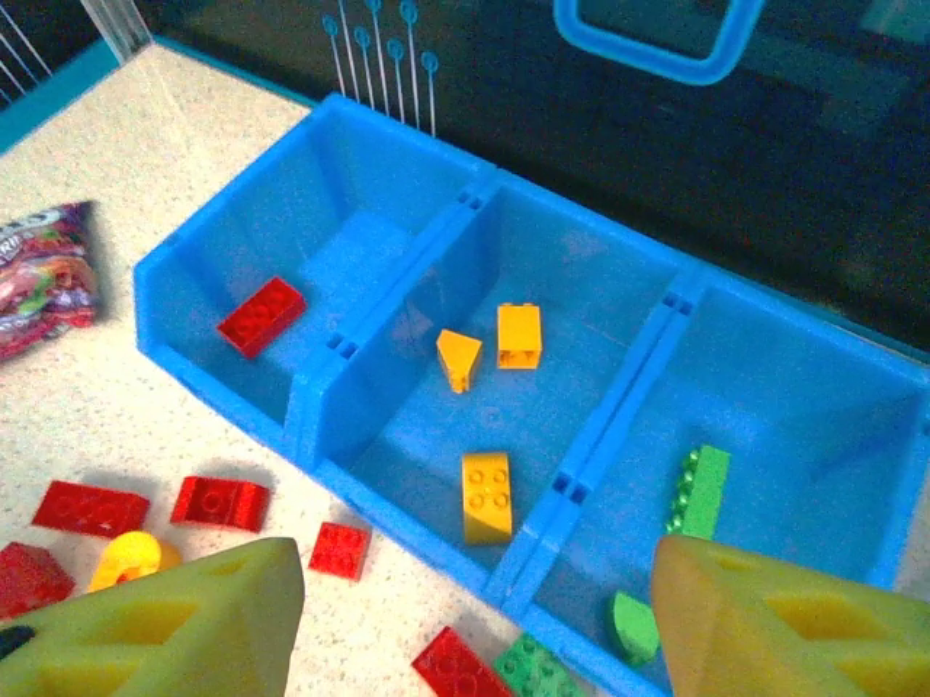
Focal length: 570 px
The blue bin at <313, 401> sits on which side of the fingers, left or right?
left
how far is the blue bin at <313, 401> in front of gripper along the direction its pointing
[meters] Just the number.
0.214
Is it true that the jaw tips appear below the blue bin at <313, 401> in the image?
yes
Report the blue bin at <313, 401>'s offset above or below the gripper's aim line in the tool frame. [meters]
0.097 down
